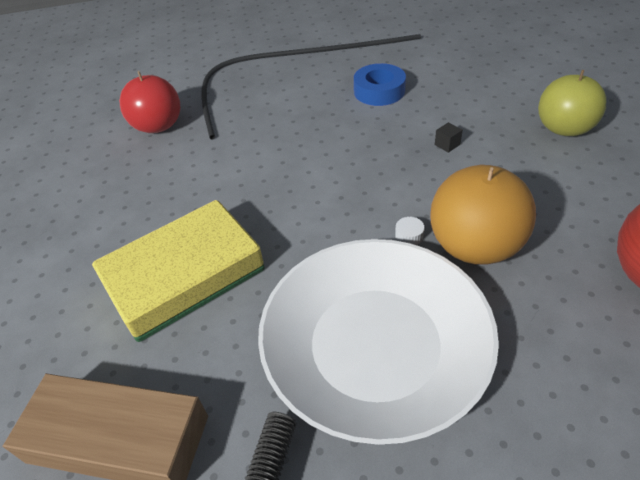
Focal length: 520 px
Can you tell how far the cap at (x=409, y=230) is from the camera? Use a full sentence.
From where the picture was taken, the cap at (x=409, y=230) is about 43.3 cm away.

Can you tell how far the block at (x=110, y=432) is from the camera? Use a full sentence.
From where the picture was taken, the block at (x=110, y=432) is about 31.4 cm away.

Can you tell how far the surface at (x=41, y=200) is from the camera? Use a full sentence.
From where the picture was taken, the surface at (x=41, y=200) is about 51.2 cm away.

